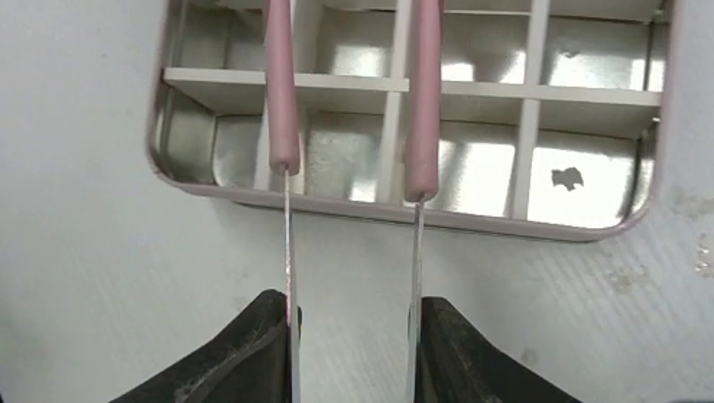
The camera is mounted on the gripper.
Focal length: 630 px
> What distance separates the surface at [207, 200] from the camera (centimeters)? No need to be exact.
29 cm
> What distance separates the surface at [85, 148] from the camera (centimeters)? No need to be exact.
31 cm
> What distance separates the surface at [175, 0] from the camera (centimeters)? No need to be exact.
25 cm
